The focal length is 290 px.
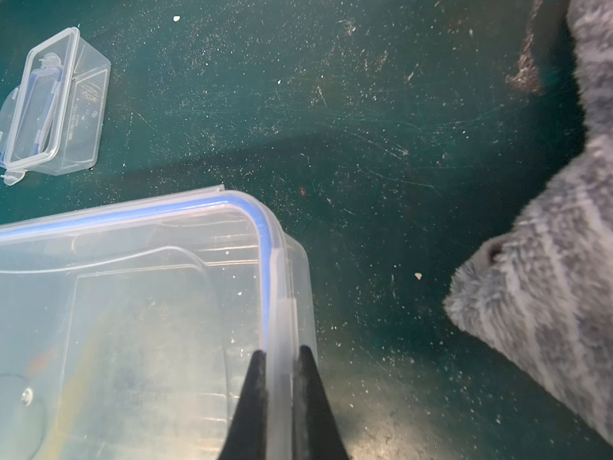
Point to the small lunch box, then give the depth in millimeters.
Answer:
[80,109], 255 millimeters

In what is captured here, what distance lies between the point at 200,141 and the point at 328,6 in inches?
5.48

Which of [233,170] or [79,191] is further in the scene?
[79,191]

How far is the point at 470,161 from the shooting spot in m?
0.167

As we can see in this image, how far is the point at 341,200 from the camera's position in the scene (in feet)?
0.612

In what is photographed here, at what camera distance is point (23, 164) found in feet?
0.802

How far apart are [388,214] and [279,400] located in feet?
0.393

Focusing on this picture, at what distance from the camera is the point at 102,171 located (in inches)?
10.49

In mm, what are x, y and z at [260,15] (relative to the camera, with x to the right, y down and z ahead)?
(-40, -171, 229)

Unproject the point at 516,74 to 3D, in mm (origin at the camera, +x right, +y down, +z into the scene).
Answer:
(112, -79, 166)

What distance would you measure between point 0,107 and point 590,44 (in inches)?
25.43

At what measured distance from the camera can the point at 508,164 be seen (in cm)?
16.2

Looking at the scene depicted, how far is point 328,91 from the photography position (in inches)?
7.86

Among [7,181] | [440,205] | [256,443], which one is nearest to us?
[256,443]

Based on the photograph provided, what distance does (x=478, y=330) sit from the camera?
0.135m

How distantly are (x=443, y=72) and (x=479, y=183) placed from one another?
0.067m

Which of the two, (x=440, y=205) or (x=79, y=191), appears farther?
(x=79, y=191)

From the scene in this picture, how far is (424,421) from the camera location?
159 millimetres
